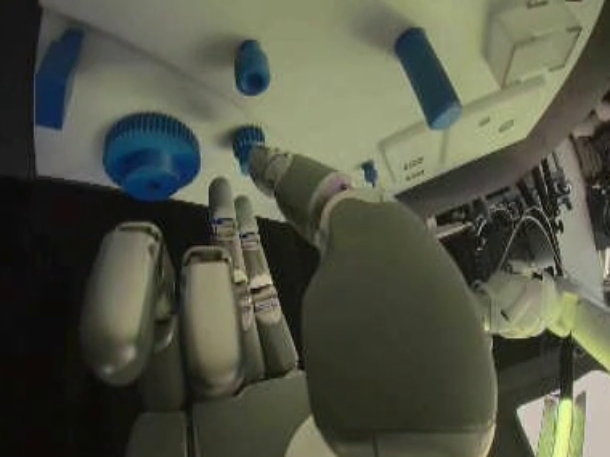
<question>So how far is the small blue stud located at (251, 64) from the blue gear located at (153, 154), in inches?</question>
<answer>3</answer>
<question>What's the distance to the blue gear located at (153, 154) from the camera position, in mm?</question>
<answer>97</answer>
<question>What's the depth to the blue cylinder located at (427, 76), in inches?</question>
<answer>3</answer>
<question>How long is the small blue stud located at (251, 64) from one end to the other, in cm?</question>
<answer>2</answer>
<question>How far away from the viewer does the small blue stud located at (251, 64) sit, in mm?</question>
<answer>64</answer>
